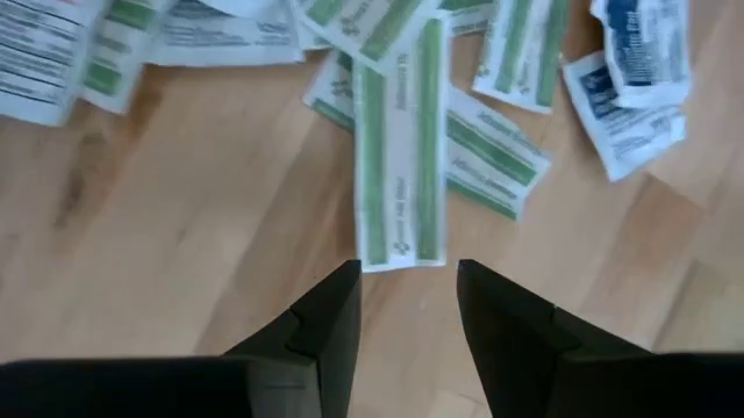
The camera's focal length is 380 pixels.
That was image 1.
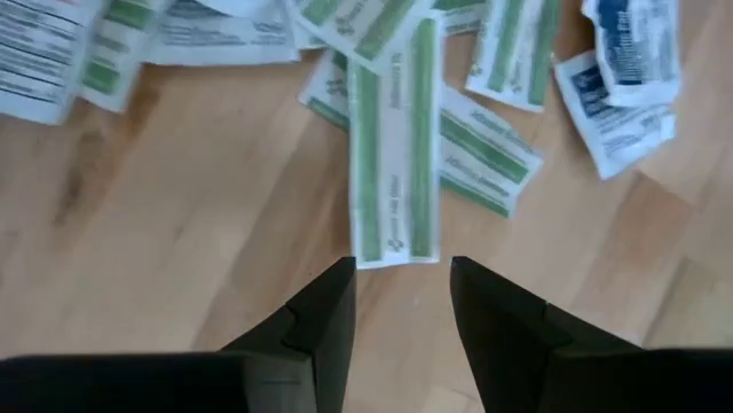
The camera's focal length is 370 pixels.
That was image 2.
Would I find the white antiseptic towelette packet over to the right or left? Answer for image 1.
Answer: Right
